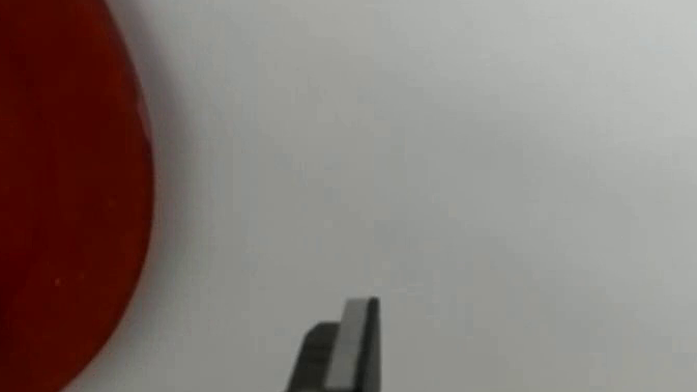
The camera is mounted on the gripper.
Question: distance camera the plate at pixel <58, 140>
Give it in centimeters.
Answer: 28.8 centimeters

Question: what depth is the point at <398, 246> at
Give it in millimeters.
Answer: 301 millimeters

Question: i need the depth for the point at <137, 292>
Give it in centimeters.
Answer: 31.3 centimeters

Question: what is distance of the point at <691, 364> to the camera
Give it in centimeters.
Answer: 31.4 centimeters

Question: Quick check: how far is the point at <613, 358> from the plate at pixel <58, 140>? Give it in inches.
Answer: 9.3 inches

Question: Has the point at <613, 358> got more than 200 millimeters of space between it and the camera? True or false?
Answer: true

